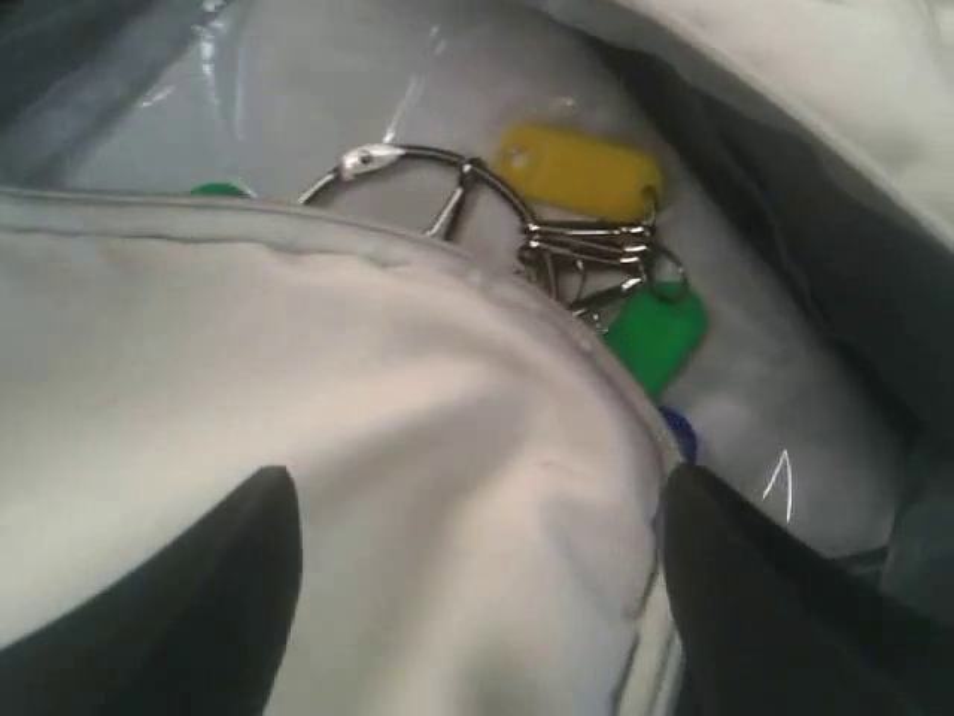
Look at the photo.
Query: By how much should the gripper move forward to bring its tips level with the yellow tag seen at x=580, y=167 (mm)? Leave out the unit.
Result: 103
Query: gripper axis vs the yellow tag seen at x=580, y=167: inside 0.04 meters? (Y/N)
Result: N
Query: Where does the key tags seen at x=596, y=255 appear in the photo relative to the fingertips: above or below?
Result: above
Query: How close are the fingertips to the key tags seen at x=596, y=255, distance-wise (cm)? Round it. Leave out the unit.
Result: 10
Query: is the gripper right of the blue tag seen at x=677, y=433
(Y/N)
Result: N
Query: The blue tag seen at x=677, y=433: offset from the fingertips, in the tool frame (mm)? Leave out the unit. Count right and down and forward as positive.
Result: (54, 23, 75)
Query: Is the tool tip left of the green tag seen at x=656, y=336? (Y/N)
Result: Y
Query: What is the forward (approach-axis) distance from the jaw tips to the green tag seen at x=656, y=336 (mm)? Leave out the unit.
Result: 88
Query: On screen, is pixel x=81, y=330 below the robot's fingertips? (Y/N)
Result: N
